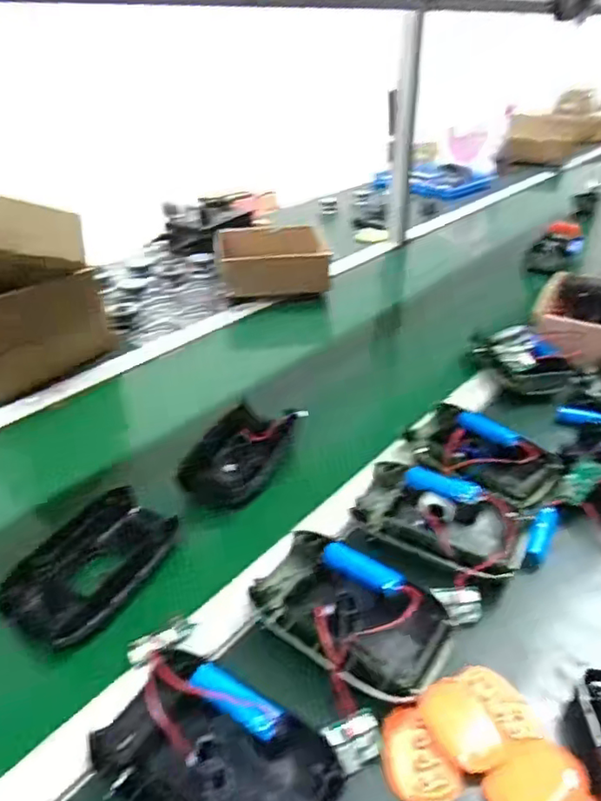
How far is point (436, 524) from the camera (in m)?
0.532
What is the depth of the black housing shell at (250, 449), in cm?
66.5
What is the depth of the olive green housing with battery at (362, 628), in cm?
46.0
